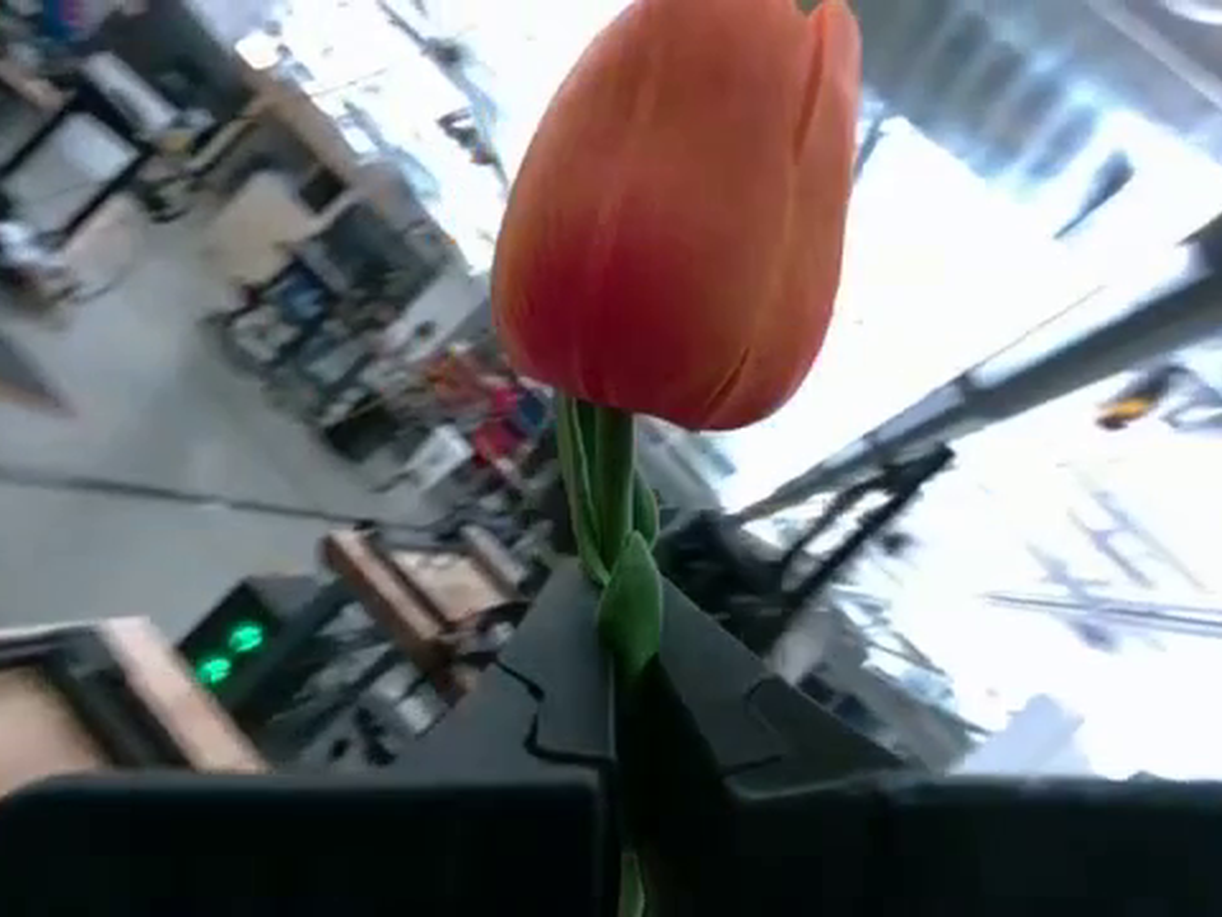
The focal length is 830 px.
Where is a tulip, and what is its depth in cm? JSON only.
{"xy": [686, 217], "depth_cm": 7.8}
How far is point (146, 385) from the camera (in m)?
4.349
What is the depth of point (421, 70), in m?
5.340
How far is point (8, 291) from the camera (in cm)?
389.9
